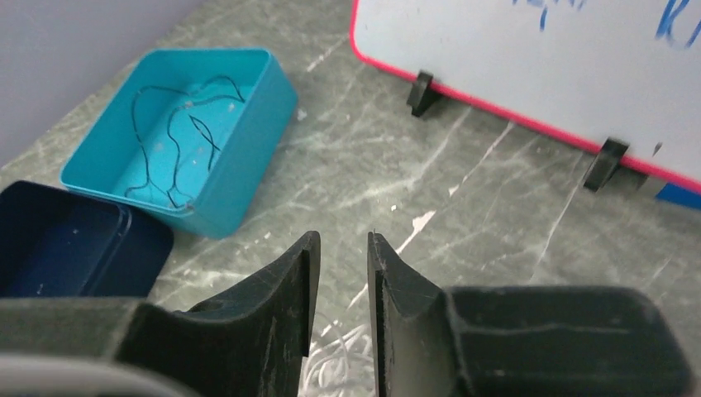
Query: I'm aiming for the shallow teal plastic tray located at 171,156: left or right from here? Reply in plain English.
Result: Relative to the end effector, the shallow teal plastic tray located at 171,156 falls on the left.
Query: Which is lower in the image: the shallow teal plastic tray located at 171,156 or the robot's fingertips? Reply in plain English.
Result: In the image, the robot's fingertips appear lower than the shallow teal plastic tray located at 171,156.
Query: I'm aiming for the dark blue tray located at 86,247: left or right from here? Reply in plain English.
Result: Relative to the end effector, the dark blue tray located at 86,247 falls on the left.
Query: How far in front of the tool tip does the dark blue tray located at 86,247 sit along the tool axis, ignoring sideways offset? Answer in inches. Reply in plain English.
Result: Depth-wise, along the approach, the dark blue tray located at 86,247 lies in front of the fingers by 4.6 in.
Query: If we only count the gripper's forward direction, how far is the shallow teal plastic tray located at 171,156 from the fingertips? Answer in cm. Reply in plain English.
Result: Along where the gripper points, the separation between its tips and the shallow teal plastic tray located at 171,156 is 21.0 cm.
